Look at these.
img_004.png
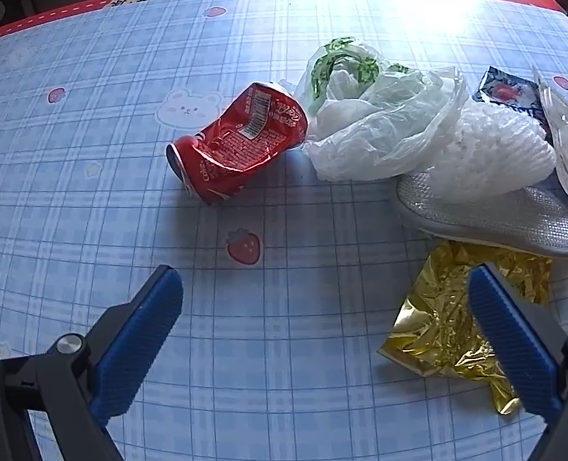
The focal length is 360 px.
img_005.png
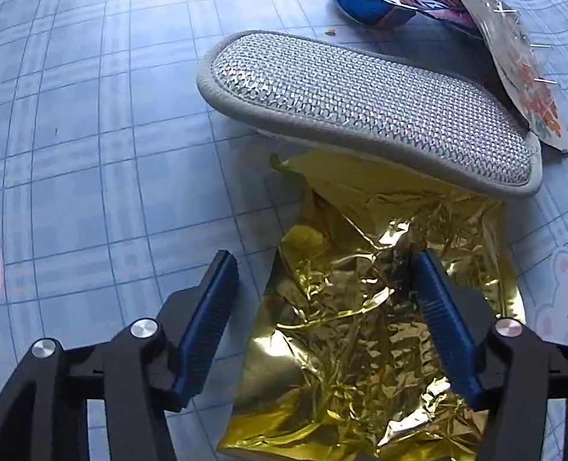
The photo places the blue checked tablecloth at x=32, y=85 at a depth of 14.4 cm.
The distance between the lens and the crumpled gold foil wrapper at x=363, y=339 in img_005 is 11.1 cm.
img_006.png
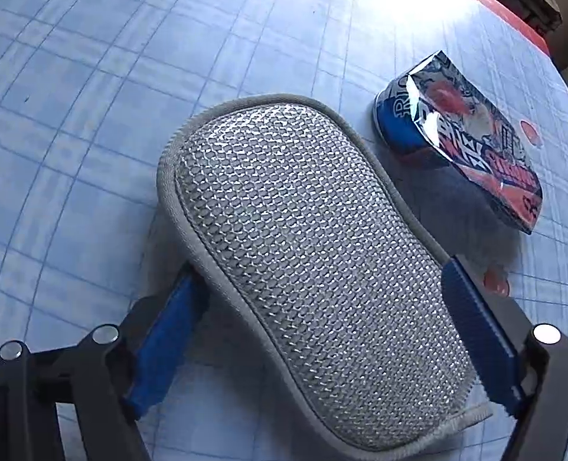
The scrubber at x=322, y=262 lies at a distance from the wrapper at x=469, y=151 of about 10.8 cm.
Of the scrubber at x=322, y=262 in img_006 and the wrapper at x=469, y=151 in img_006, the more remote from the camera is the wrapper.
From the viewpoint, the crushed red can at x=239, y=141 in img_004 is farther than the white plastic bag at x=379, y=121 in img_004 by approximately 6.2 cm.
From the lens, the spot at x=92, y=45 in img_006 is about 13.6 cm away.
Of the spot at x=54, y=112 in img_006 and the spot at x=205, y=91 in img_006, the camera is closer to the spot at x=54, y=112 in img_006.
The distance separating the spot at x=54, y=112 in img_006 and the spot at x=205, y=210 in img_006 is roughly 8.1 cm.
